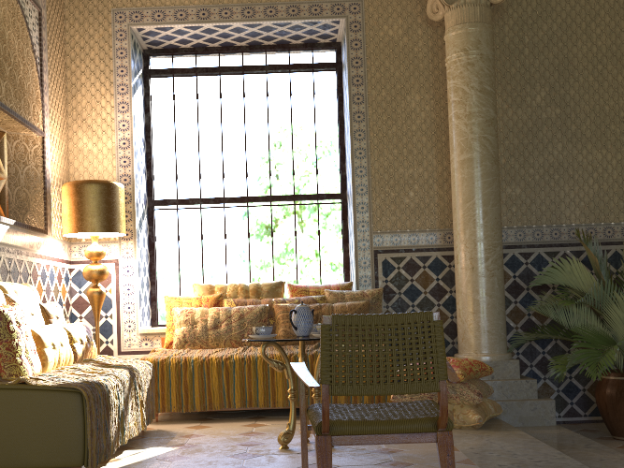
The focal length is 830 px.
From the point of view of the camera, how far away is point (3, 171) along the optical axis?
8961mm

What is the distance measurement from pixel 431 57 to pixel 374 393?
755 centimetres

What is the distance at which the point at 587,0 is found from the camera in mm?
11071

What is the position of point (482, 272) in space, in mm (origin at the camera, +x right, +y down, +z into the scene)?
(1998, 461, 9796)

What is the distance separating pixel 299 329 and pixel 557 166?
200 inches

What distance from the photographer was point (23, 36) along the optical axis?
29.8 feet

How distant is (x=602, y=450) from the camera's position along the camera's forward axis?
7.69m

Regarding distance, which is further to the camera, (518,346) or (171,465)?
(518,346)

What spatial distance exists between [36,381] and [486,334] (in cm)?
553

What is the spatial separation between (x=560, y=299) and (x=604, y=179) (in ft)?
6.80

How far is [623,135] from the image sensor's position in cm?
1094

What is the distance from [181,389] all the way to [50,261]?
2216 mm

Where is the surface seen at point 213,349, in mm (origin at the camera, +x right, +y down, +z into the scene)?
(-1161, 1365, 9688)

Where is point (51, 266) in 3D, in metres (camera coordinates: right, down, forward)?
(-3.09, 0.38, 9.73)

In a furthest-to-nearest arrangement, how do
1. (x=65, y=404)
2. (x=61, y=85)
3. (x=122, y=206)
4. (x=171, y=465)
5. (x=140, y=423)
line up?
(x=61, y=85) > (x=122, y=206) > (x=140, y=423) > (x=171, y=465) > (x=65, y=404)

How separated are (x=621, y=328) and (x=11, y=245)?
21.4ft

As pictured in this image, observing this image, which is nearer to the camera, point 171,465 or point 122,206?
point 171,465

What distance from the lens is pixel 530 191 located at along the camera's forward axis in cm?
1083

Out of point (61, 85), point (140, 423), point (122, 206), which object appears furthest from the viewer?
point (61, 85)

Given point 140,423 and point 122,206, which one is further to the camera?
point 122,206

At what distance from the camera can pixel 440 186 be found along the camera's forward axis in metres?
10.8

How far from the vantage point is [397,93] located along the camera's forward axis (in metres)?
10.9

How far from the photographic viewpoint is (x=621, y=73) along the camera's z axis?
1099 centimetres
